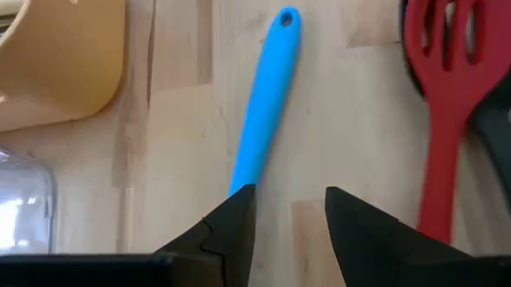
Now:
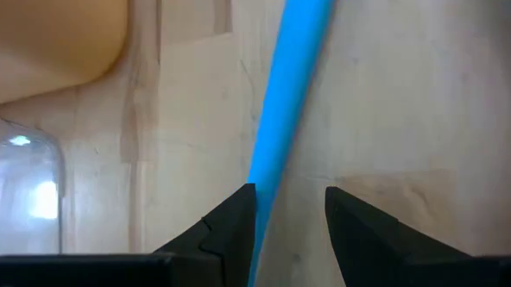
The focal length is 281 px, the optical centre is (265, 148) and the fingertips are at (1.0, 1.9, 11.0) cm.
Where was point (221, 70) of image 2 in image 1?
[202, 113]
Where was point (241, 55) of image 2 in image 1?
[219, 102]
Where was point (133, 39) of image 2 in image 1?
[126, 84]
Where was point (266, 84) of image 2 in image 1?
[243, 123]
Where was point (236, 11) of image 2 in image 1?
[216, 67]
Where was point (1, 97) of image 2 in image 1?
[0, 127]
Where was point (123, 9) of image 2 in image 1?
[120, 59]
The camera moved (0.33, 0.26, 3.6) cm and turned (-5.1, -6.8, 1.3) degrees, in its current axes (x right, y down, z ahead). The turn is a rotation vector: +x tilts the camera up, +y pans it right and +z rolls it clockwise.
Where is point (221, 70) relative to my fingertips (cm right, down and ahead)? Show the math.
In image 1: (202, 113)
Lens distortion: small
Without the rotation = (202, 113) rotated by (5.1, 6.8, -1.3) degrees = (235, 89)
Disparity in y = 89 - 70 = 19 px
Pixels from centre = 89 - 148 = -59 px
Depth = (focal length × move down - pixels from centre × move ahead) / disparity = (281 × 0.26 - (-59) × 3.6) / 19 = (73.06 - (-212.4)) / 19 = 285.46 / 19 = 15.0 cm
Right of the camera = (x - centre x) × depth / focal length = (221 - 265) × 15.0 / 281 = -2.3 cm
Down from the camera = (y - centre y) × depth / focal length = (70 - 148) × 15.0 / 281 = -4.2 cm
Offset = (right, down, depth) - fingertips = (-2.3, -4.2, 15.0) - (1.0, 1.9, 11.0) = (-3.3, -6.1, 4.0) cm
Would closing now pinch that exact spot? no
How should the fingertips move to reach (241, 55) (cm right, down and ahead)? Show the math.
In image 1: (219, 102)
Lens distortion: small
Without the rotation = (219, 102) rotated by (5.1, 6.8, -1.3) degrees = (251, 77)
Disparity in y = 77 - 55 = 22 px
Pixels from centre = 77 - 148 = -71 px
Depth = (focal length × move down - pixels from centre × move ahead) / disparity = (281 × 0.26 - (-71) × 3.6) / 22 = (73.06 - (-255.6)) / 22 = 328.66 / 22 = 14.9 cm
Right of the camera = (x - centre x) × depth / focal length = (241 - 265) × 14.9 / 281 = -1.3 cm
Down from the camera = (y - centre y) × depth / focal length = (55 - 148) × 14.9 / 281 = -4.9 cm
Offset = (right, down, depth) - fingertips = (-1.3, -4.9, 14.9) - (1.0, 1.9, 11.0) = (-2.3, -6.8, 3.9) cm
Would closing now pinch that exact spot? no
